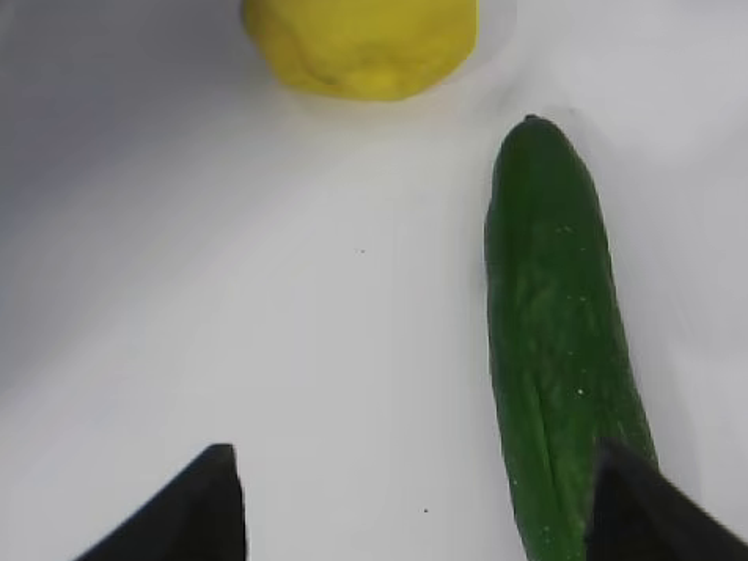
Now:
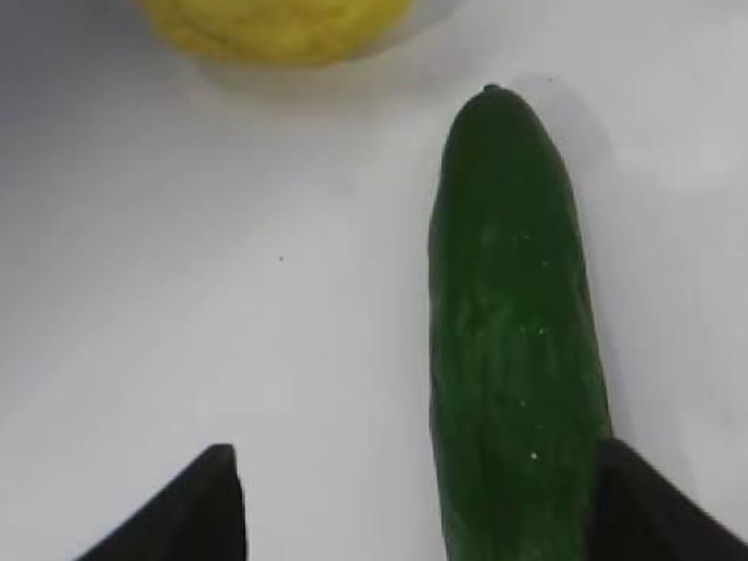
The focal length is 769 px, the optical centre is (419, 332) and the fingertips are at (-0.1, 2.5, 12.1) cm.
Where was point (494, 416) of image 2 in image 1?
[547, 364]
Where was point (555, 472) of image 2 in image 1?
[597, 402]
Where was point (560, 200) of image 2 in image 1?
[588, 201]
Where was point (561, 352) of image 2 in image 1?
[598, 315]
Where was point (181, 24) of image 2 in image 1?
[299, 69]
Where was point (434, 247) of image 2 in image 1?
[493, 238]
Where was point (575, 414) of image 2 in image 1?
[609, 360]
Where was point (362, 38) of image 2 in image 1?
[434, 80]
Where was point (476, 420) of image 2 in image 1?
[533, 368]
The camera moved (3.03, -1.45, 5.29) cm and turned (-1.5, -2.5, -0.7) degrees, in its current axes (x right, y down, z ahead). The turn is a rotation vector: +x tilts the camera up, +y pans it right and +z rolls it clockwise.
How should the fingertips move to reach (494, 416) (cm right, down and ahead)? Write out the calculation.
Same point in image 1: (547, 364)
Lens distortion: small
Without the rotation = (547, 364) rotated by (1.5, 2.5, 0.7) degrees = (581, 346)
Disparity in x = 581 - 494 = 87 px
Pixels from centre = 581 - 419 = 162 px
Depth = (focal length · move right - pixels from centre · move ahead) / disparity = (769 · 3.03 - 162 · 5.29) / 87 = (2330.07 - 856.98) / 87 = 1473.09 / 87 = 16.9 cm
Right of the camera = (x - centre x) · depth / focal length = (494 - 419) · 16.9 / 769 = 1.6 cm
Down from the camera = (y - centre y) · depth / focal length = (416 - 332) · 16.9 / 769 = 1.8 cm
Offset = (right, down, depth) - fingertips = (1.6, 1.8, 16.9) - (-0.1, 2.5, 12.1) = (1.7, -0.7, 4.8) cm
Would closing now pinch that exact spot? no
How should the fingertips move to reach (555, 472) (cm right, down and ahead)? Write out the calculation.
Same point in image 1: (597, 402)
Lens distortion: small
Without the rotation = (597, 402) rotated by (1.5, 2.5, 0.7) degrees = (632, 385)
Disparity in y = 385 - 472 = -87 px
Pixels from centre = 385 - 332 = 53 px
Depth = (focal length · move down - pixels from centre · move ahead) / disparity = (769 · (-1.45) - 53 · 5.29) / (-87) = (-1115.05 - 280.37) / (-87) = -1395.42 / (-87) = 16.0 cm
Right of the camera = (x - centre x) · depth / focal length = (555 - 419) · 16.0 / 769 = 2.8 cm
Down from the camera = (y - centre y) · depth / focal length = (472 - 332) · 16.0 / 769 = 2.9 cm
Offset = (right, down, depth) - fingertips = (2.8, 2.9, 16.0) - (-0.1, 2.5, 12.1) = (2.9, 0.4, 3.9) cm
Would closing now pinch that exact spot? no
